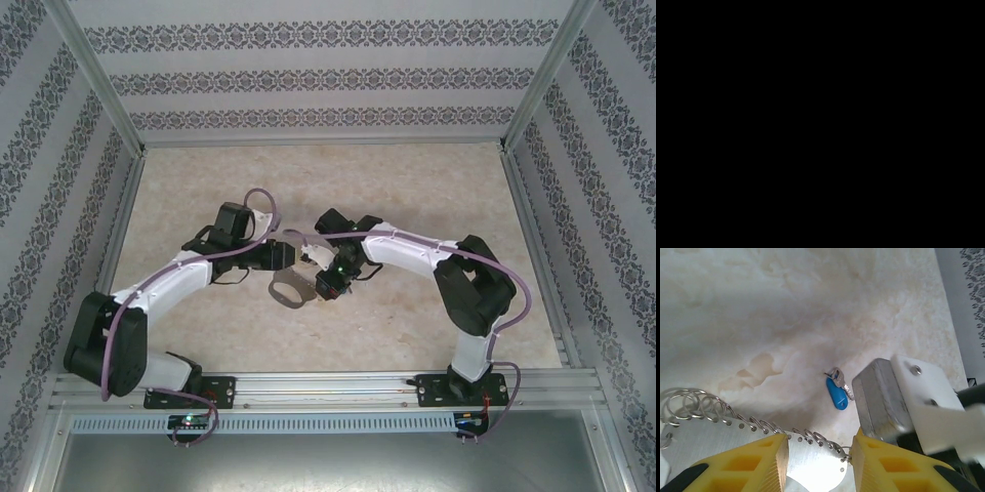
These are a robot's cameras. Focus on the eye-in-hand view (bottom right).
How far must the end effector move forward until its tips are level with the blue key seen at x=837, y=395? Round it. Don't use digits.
fourteen centimetres
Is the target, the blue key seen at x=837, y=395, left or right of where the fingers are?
right
